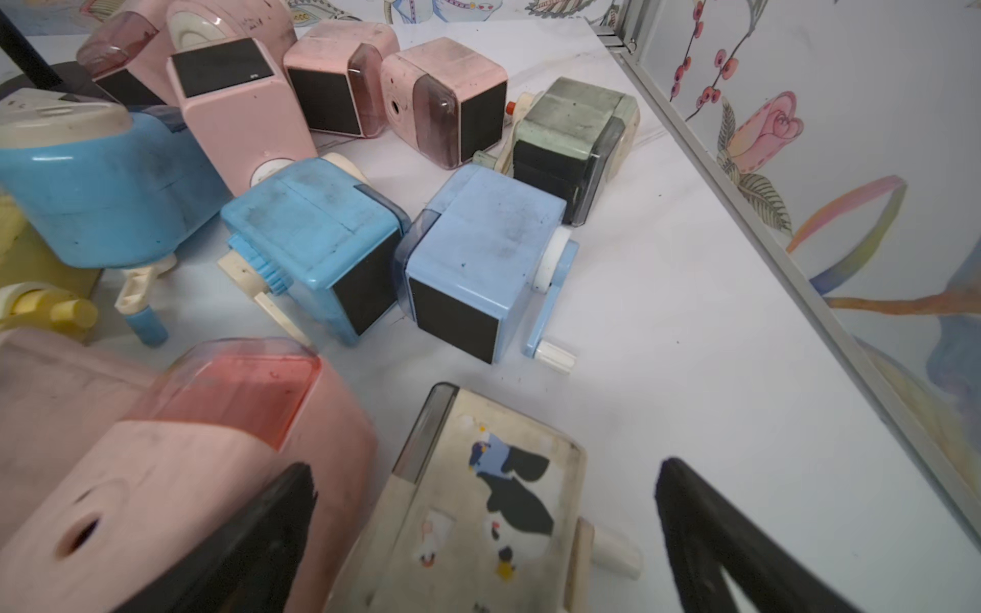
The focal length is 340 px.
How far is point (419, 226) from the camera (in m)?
0.160
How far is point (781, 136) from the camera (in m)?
0.289
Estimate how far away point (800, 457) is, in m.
0.162
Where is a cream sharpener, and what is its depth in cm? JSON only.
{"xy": [479, 504], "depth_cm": 10.8}
